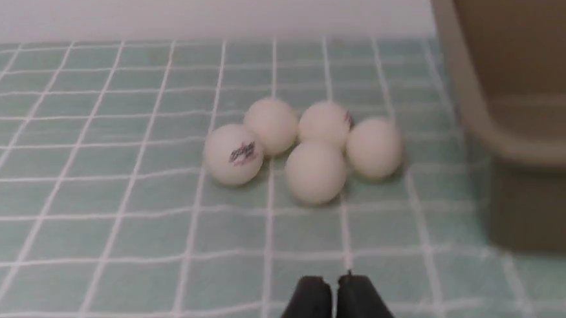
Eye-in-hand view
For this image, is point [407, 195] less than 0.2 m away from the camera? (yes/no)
No
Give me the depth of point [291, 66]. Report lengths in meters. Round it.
0.52 m
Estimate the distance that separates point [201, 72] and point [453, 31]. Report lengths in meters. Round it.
0.24 m
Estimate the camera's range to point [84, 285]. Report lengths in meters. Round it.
0.32 m
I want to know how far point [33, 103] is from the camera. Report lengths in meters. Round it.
0.47 m
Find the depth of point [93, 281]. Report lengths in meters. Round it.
0.32 m
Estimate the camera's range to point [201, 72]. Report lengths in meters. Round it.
0.51 m
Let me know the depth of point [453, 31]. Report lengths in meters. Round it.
0.36 m
